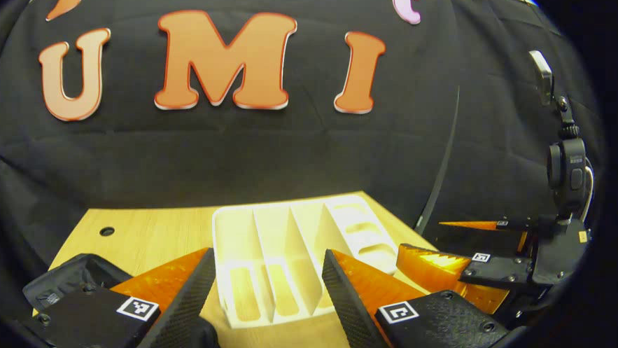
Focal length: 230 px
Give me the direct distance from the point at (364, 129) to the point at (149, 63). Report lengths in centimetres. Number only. 70.0
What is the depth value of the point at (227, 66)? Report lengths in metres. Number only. 0.486
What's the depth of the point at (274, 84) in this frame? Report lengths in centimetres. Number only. 55.8
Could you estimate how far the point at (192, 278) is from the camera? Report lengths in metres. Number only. 0.091
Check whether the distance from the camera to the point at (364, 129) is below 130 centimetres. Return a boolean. True
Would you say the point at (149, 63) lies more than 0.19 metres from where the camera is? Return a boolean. True
